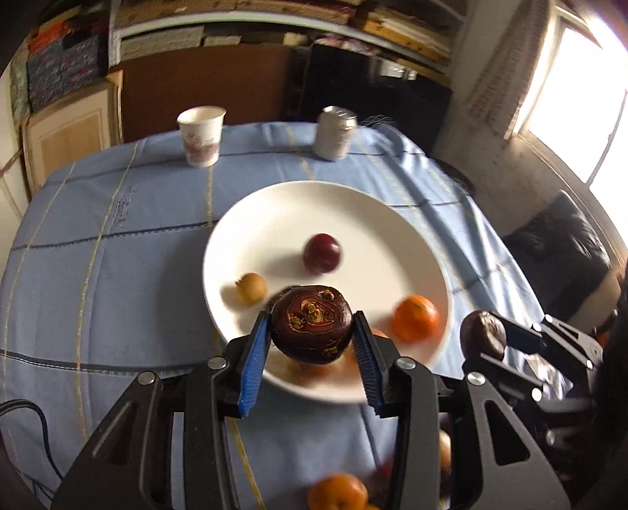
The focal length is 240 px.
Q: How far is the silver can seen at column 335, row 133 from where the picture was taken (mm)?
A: 371 millimeters.
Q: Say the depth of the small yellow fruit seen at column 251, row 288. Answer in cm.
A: 19.9 centimeters.
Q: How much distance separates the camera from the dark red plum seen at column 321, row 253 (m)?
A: 0.228 meters.
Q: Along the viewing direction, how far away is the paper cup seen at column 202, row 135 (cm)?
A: 29.5 centimeters.
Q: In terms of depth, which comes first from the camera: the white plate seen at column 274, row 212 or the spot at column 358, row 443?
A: The spot at column 358, row 443.
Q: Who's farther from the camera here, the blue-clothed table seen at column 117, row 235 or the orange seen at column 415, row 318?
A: The blue-clothed table.
